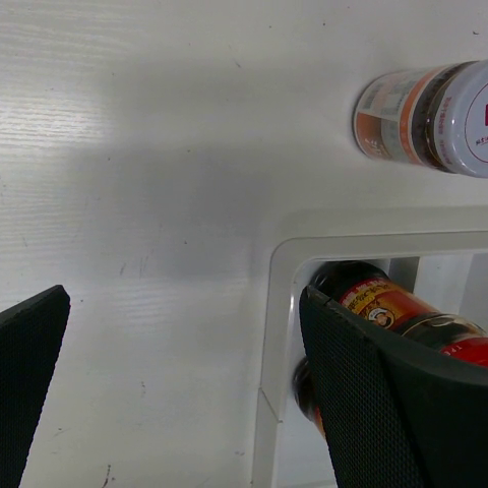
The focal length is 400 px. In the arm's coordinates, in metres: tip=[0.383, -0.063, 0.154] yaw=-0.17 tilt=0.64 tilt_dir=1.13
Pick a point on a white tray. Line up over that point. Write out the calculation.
White tray: at (467, 273)
Going straight down, the gripper lands at: (150, 219)
Error right in the picture ≈ 0.273 m
Error up in the picture ≈ -0.055 m
Picture right, in the arm's axes = (cos(yaw), sin(yaw)) = (cos(-0.17), sin(-0.17)) = (0.986, -0.169)
Picture up, in the arm's axes = (-sin(yaw), cos(yaw)) = (0.169, 0.986)
Move = error right · picture right + error up · picture up = 0.273 · (0.986, -0.169) + (-0.055) · (0.169, 0.986) = (0.260, -0.100) m
New position = tip + move = (0.383, -0.063) + (0.260, -0.100) = (0.643, -0.163) m
Length of the move = √(0.260² + (-0.100)²) = 0.279 m
Lined up before the move (within 0.02 m)? 0.279 ≥ 0.02, so no
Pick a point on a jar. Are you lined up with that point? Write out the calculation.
Jar: at (448, 119)
Going straight down, the gripper lands at: (150, 219)
Error right in the picture ≈ 0.145 m
Error up in the picture ≈ 0.066 m
Picture right, in the arm's axes = (cos(yaw), sin(yaw)) = (cos(-0.17), sin(-0.17)) = (0.986, -0.169)
Picture up, in the arm's axes = (-sin(yaw), cos(yaw)) = (0.169, 0.986)
Move = error right · picture right + error up · picture up = 0.145 · (0.986, -0.169) + 0.066 · (0.169, 0.986) = (0.154, 0.041) m
New position = tip + move = (0.383, -0.063) + (0.154, 0.041) = (0.537, -0.022) m
Length of the move = √(0.154² + 0.041²) = 0.159 m
Lined up (within 0.02 m)? 0.159 ≥ 0.02, so no
